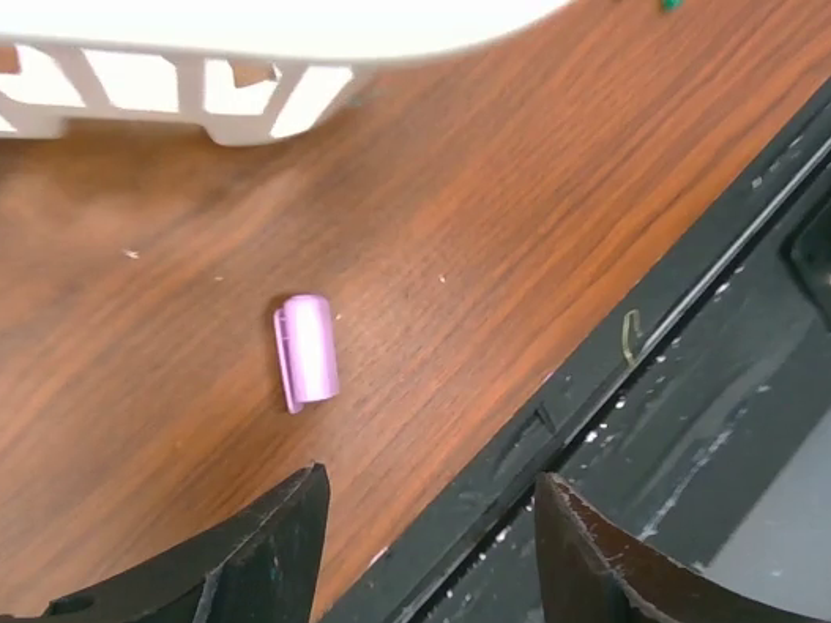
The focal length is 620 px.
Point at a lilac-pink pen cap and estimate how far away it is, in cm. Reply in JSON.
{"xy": [303, 322], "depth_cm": 22.9}
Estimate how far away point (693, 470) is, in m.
0.334
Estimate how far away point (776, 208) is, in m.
0.352
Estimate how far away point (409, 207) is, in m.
0.263
